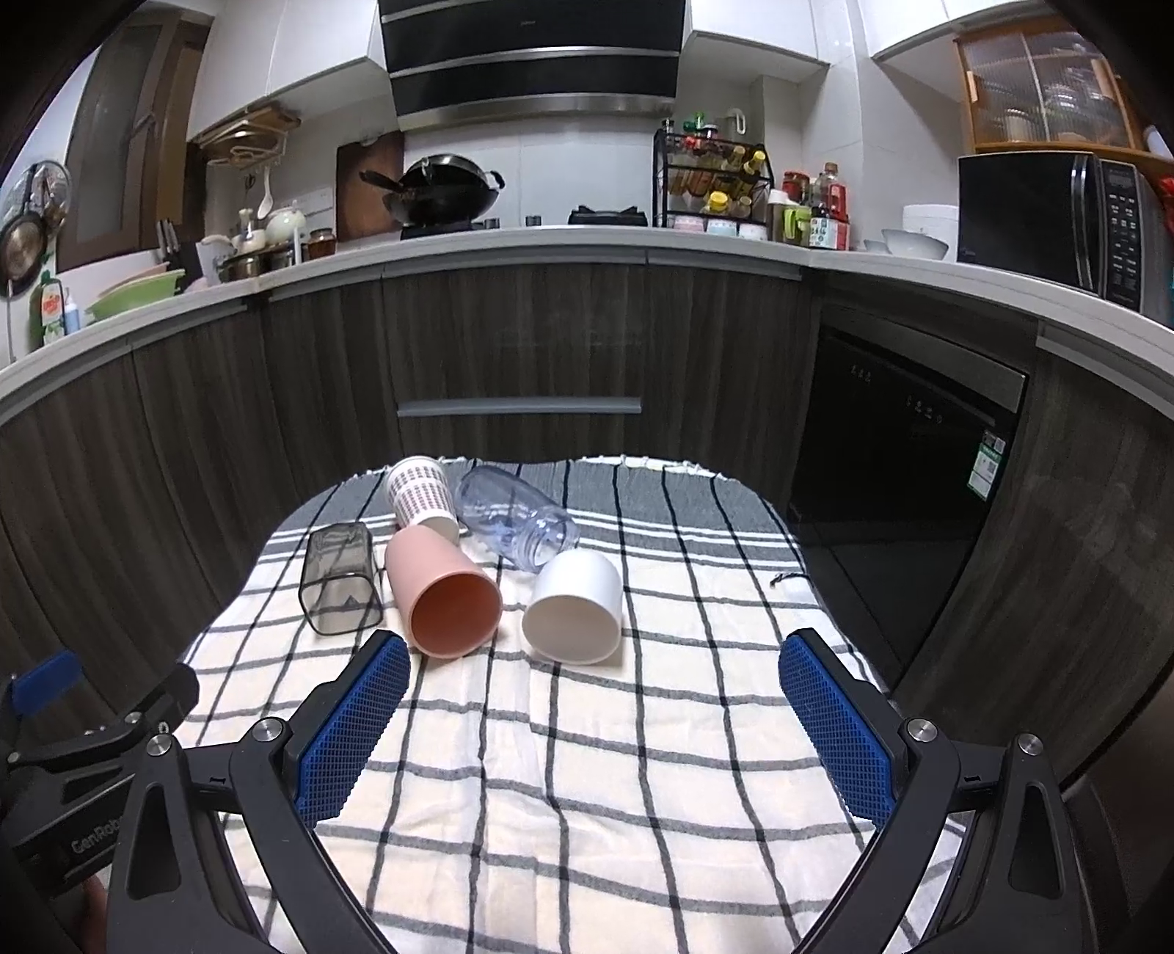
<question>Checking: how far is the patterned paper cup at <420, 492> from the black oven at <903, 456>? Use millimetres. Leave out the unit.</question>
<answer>725</answer>
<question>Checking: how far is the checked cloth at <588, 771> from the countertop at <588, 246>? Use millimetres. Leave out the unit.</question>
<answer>934</answer>
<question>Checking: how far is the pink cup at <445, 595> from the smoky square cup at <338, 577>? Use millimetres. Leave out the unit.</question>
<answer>92</answer>
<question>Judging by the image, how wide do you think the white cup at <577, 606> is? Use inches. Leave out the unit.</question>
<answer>2.6</answer>
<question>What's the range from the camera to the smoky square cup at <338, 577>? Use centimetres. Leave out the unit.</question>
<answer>32.2</answer>
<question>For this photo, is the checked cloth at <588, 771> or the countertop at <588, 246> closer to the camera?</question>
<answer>checked cloth</answer>
